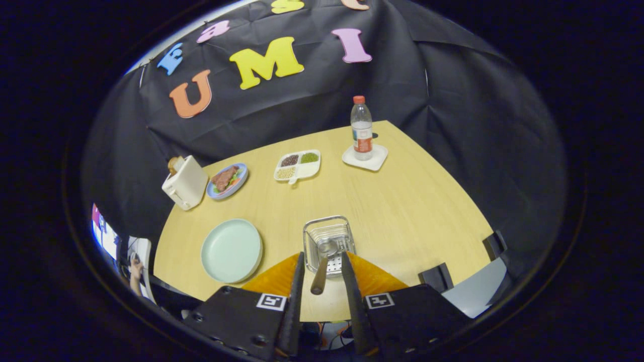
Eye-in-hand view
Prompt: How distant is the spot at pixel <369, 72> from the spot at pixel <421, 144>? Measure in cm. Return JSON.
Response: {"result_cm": 64}

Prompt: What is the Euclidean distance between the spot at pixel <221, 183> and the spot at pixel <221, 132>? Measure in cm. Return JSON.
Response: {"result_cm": 47}

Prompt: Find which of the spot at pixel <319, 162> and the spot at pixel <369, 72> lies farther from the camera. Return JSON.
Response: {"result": "spot at pixel <369, 72>"}

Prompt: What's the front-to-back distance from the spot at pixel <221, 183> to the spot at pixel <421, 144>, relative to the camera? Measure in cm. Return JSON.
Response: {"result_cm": 40}

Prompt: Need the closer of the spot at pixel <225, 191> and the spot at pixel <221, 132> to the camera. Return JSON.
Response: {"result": "spot at pixel <225, 191>"}

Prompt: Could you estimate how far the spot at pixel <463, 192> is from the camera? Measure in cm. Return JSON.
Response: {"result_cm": 34}

